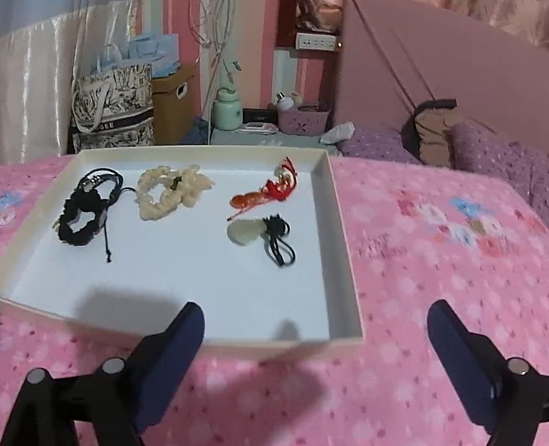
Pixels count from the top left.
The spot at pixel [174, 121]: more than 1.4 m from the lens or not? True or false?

False

